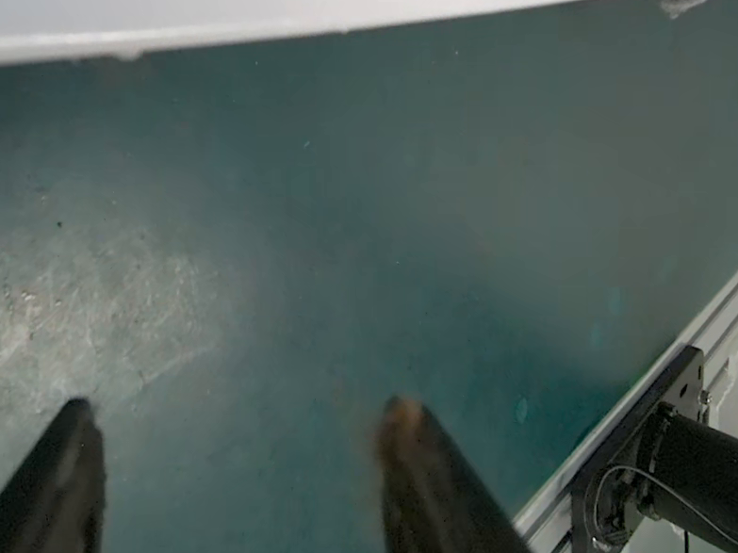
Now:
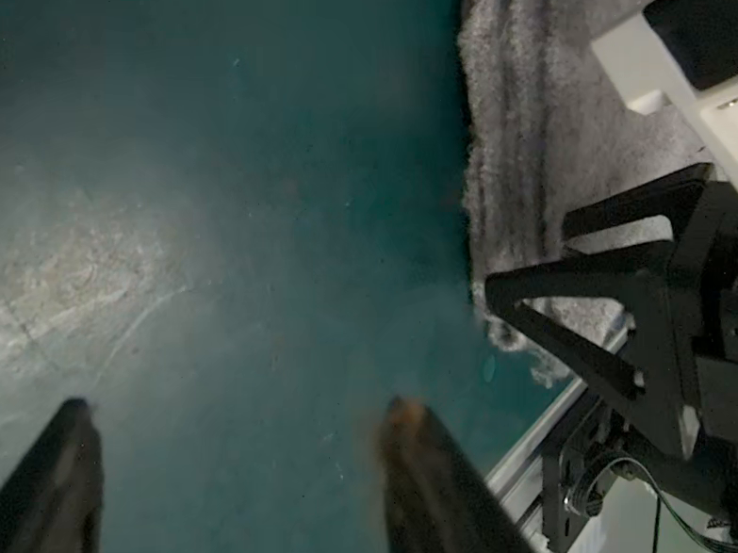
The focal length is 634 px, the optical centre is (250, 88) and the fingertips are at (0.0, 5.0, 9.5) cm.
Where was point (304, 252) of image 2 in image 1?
[361, 305]
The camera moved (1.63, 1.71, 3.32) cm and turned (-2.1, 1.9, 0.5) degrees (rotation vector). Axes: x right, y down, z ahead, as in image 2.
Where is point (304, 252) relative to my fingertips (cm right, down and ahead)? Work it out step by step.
Match in image 1: (361, 305)
Lens distortion: small
Corrected for the turn = (361, 305) rotated by (2.1, -1.9, -0.5) degrees = (340, 277)
Disparity in x = 340 - 304 = 36 px
Pixels from centre = 340 - 250 = 90 px
Depth = (focal length × move right - pixels from centre × move ahead) / disparity = (634 × 1.63 - 90 × 3.32) / 36 = (1033.42 - 298.8) / 36 = 734.62 / 36 = 20.4 cm
Right of the camera ≈ 1.7 cm
Down from the camera ≈ 4.9 cm
Offset = (right, down, depth) - fingertips = (1.7, 4.9, 20.4) - (0.0, 5.0, 9.5) = (1.7, -0.1, 10.9) cm
Between the fingers? no
